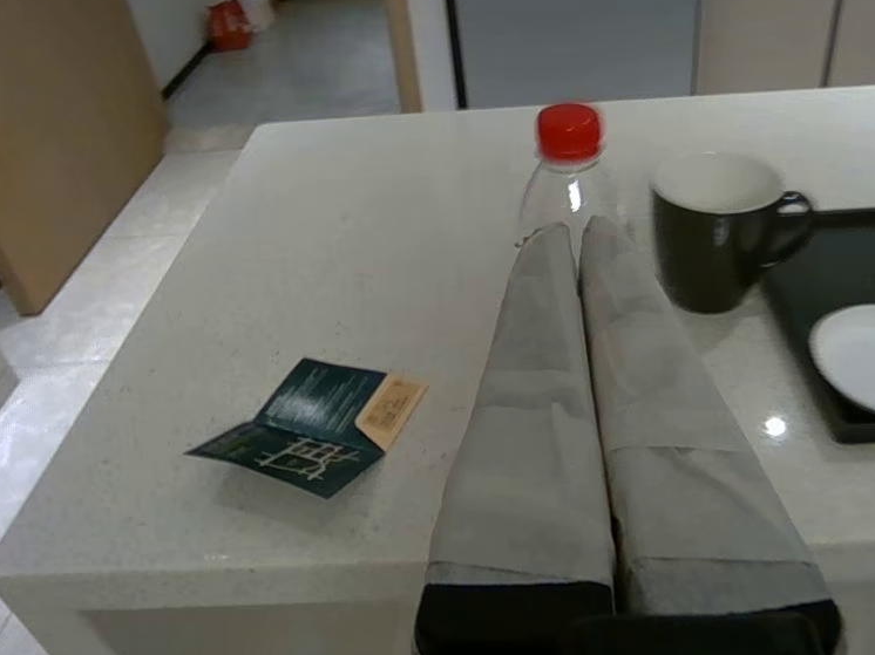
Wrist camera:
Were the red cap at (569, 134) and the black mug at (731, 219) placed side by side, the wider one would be the black mug.
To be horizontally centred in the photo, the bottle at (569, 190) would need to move left.
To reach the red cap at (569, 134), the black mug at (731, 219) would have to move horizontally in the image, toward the left.
